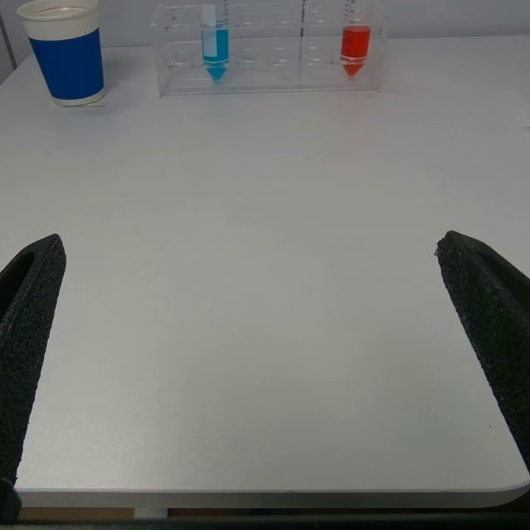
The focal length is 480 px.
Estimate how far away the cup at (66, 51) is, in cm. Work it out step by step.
Actual span ≈ 6.7 cm
Endpoints: (34, 54), (101, 49)
Span in pixels = √((101 − 34)² + (54 − 49)²) = 67 px
Distance = focal length × actual span / span in pixels = 480 × 6.7 / 67 = 48.0 cm
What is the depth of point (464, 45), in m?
0.60
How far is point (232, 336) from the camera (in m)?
0.27
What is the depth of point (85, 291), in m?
0.30
